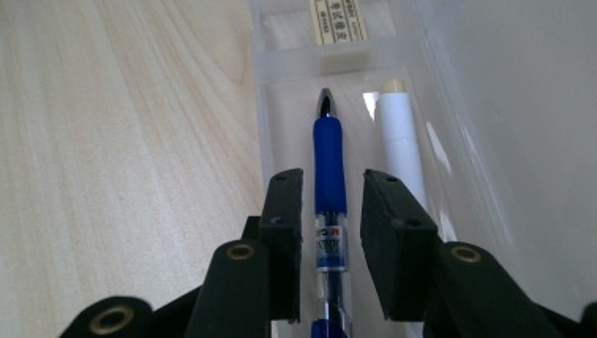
| camera distance difference the printed label at [338, 18] vs the blue-gripped ballpoint pen at [327, 160] | 2.3 cm |
| viewer distance to the white stick-shaped marker at [405, 136] | 13.0 cm |
| Distance (the blue-gripped ballpoint pen at [327, 160], the white stick-shaped marker at [405, 136]) | 3.1 cm |
| point [419, 190] z-depth | 12.3 cm |
| range to point [81, 324] | 5.4 cm |
| measured depth of point [346, 48] | 14.5 cm |
| point [267, 18] behind point [561, 193] (depth) | 4.0 cm |
